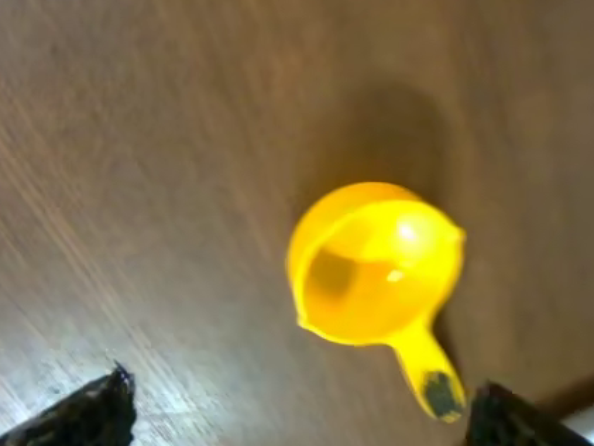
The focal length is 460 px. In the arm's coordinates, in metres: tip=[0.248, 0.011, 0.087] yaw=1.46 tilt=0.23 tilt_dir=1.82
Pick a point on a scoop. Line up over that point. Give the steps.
Scoop: at (378, 263)
Spot straight below the gripper: (254, 232)
Error right in the image ≈ 0.054 m
Error up in the image ≈ -0.016 m
Image right, in the arm's axes = (cos(yaw), sin(yaw)) = (cos(1.46), sin(1.46)) = (0.111, 0.994)
Image up, in the arm's axes = (-sin(yaw), cos(yaw)) = (-0.994, 0.111)
Move = error right · image right + error up · image up = 0.054 · (0.111, 0.994) + (-0.016) · (-0.994, 0.111) = (0.022, 0.052) m
New position = tip + move = (0.248, 0.011) + (0.022, 0.052) = (0.270, 0.063) m
Length of the move = √(0.022² + 0.052²) = 0.056 m
Lined up before moving (within 0.02 m)? 0.056 ≥ 0.02, so no
